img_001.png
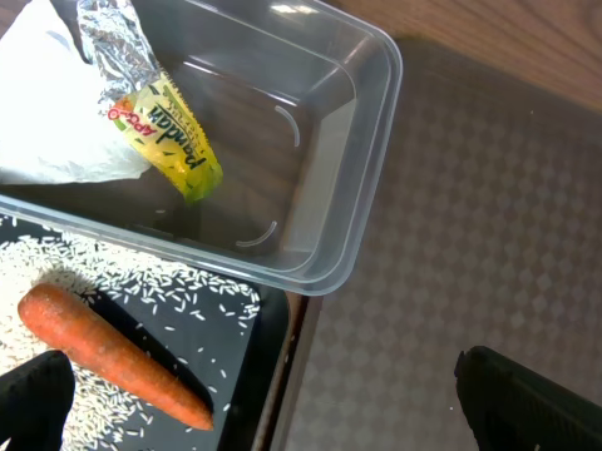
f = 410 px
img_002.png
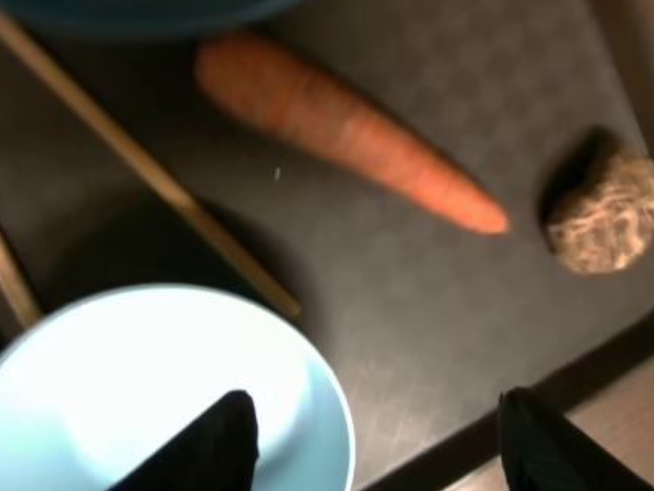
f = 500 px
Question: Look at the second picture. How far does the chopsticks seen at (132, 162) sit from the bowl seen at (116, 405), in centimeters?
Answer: 9.4

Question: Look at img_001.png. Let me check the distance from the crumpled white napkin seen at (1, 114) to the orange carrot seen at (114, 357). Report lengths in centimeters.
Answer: 15.3

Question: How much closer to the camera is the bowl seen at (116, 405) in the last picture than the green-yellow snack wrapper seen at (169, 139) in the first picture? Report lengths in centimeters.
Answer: 3.5

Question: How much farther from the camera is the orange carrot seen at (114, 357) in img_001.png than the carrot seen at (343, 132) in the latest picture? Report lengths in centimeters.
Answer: 4.4

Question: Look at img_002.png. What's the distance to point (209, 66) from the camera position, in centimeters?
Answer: 17.1

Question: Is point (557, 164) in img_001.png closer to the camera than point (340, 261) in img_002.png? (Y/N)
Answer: N

